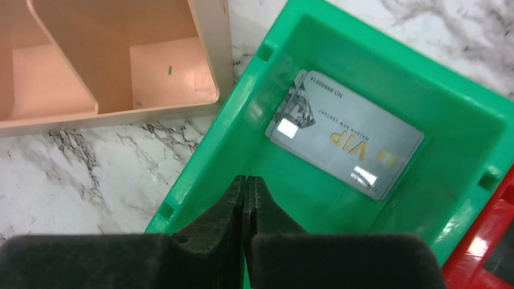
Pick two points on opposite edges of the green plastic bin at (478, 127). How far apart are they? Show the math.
Actual span ≈ 11.8 cm
Edges: (226, 101), (456, 244)
Span in the image = sqrt((456 - 226)^2 + (244 - 101)^2) = 271 px
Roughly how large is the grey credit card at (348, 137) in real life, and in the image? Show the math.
Actual span ≈ 9.0 cm
Edges: (287, 101), (403, 169)
Span in the image = sqrt((403 - 287)^2 + (169 - 101)^2) = 134 px
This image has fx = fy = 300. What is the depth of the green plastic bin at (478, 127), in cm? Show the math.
Depth = focal length * actual span / span in the image = 300 * 11.8 / 271 = 13.1 cm
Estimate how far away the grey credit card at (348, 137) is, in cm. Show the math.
Depth = focal length * actual span / span in the image = 300 * 9.0 / 134 = 20.1 cm
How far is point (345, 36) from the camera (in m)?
0.134
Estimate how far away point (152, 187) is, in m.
0.229
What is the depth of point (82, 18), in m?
0.175
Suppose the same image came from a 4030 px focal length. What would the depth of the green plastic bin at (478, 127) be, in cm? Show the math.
Depth = focal length * actual span / span in the image = 4030 * 11.8 / 271 = 175.5 cm
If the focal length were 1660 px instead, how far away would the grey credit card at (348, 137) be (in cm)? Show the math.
Depth = focal length * actual span / span in the image = 1660 * 9.0 / 134 = 111.5 cm
